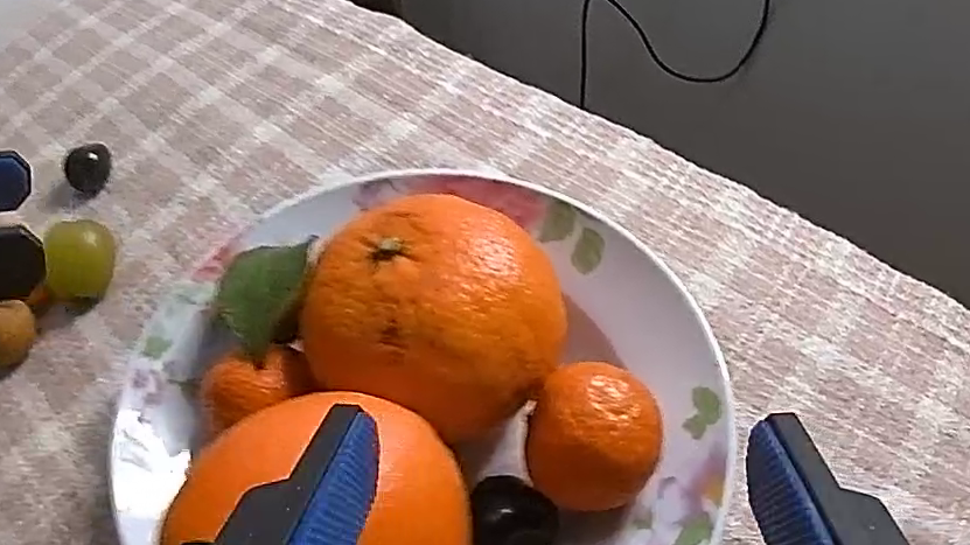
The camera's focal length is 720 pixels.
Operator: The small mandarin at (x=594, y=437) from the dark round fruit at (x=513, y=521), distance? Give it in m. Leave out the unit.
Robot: 0.034
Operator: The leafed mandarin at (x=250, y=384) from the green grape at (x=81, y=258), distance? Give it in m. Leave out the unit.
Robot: 0.117
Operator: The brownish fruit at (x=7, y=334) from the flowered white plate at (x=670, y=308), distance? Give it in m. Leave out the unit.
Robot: 0.244
